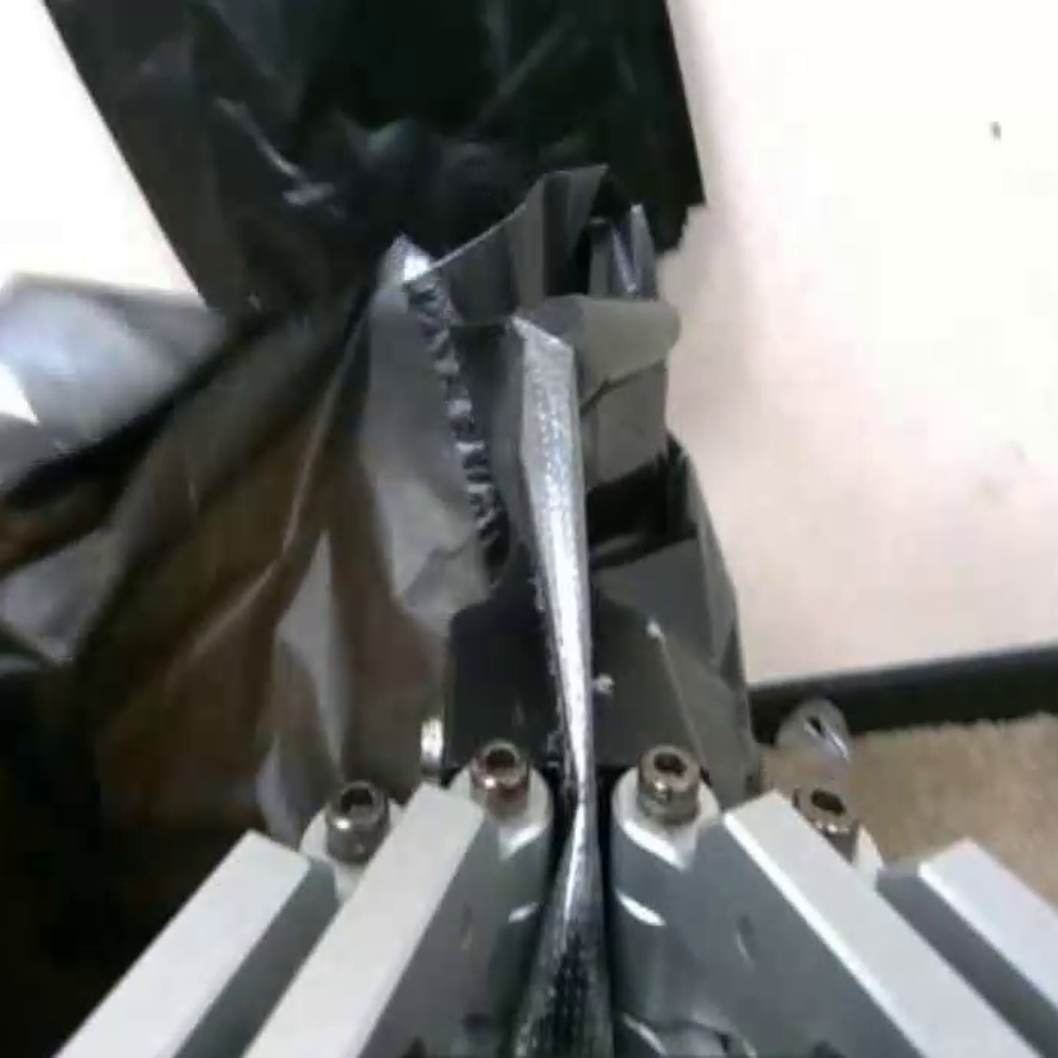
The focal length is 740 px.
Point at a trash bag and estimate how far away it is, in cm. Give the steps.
Pixel: (294, 134)
Opposite edges: (125, 156), (696, 156)
Span in pixels = 696 - 125 = 571 px
Physical span ≈ 32.5 cm
Distance = focal length · physical span / span in pixels = 740 · 32.5 / 571 = 42.1 cm
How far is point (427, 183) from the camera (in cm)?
38.8
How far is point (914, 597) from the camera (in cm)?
57.1
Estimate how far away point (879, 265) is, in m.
0.433
